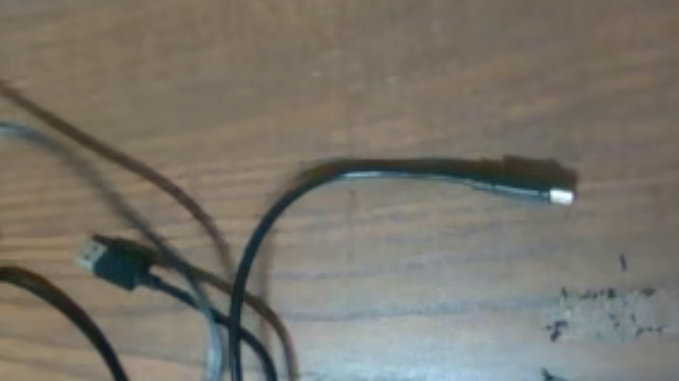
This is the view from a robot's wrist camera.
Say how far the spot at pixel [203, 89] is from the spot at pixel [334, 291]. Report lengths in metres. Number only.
0.098
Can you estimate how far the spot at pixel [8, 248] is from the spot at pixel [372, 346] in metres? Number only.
0.181
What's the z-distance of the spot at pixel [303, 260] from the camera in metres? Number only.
0.312
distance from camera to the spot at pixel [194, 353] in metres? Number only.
0.329
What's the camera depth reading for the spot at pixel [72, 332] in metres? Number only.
0.347
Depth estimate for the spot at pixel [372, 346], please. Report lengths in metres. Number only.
0.307
